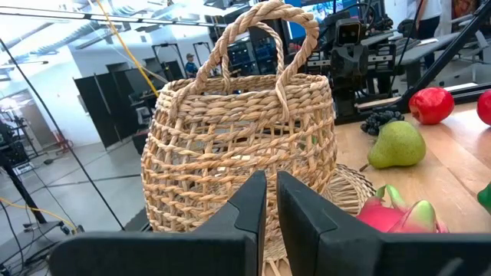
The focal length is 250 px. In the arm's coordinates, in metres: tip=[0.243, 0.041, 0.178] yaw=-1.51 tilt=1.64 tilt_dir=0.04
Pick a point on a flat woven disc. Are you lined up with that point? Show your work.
Flat woven disc: at (353, 192)
Going straight down, the gripper lands: below the picture
Offset right in the picture ≈ 0.110 m
Offset up in the picture ≈ 0.250 m
Picture right, in the arm's axes = (cos(yaw), sin(yaw)) = (cos(-1.51), sin(-1.51)) = (0.061, -0.998)
Picture up, in the arm's axes = (-sin(yaw), cos(yaw)) = (0.998, 0.061)
Move = offset right × picture right + offset up × picture up = 0.110 × (0.061, -0.998) + 0.250 × (0.998, 0.061) = (0.256, -0.095) m
Target = tip + move = (0.243, 0.041) + (0.256, -0.095) = (0.499, -0.054) m
Length of the move = √(0.256² + (-0.095)²) = 0.273 m
Lined up (within 0.02 m)? 0.273 ≥ 0.02, so no
